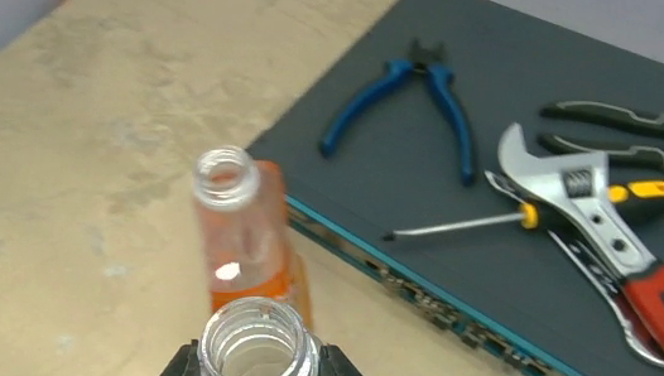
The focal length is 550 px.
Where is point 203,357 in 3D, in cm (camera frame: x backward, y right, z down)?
(-12.8, -3.1, 4.1)

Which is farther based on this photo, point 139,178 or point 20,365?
point 139,178

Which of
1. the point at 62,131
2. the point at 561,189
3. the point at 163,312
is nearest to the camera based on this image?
the point at 561,189

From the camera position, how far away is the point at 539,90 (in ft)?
1.557

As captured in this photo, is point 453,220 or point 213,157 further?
point 453,220

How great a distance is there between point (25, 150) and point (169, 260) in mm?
206

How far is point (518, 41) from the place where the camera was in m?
0.509

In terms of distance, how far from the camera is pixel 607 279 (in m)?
0.372

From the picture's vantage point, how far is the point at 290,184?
0.429 m

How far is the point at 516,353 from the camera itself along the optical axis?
1.178ft

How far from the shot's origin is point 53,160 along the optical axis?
1.651ft

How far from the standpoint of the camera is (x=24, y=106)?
0.546 meters

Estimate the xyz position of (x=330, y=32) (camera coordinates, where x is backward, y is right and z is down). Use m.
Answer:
(-0.594, -0.004, -0.164)

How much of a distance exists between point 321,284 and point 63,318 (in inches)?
8.15

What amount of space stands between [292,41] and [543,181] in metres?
0.314

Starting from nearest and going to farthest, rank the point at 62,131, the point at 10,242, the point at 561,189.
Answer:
the point at 561,189
the point at 10,242
the point at 62,131

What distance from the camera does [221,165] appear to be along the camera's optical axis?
0.848ft

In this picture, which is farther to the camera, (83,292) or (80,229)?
(80,229)

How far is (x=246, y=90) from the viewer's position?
55.0 cm

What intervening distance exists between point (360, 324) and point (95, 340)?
20.4 cm

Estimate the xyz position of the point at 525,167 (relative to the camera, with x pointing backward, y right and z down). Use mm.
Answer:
(-389, 130, -13)

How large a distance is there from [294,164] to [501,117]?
0.169 meters

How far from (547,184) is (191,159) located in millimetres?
298
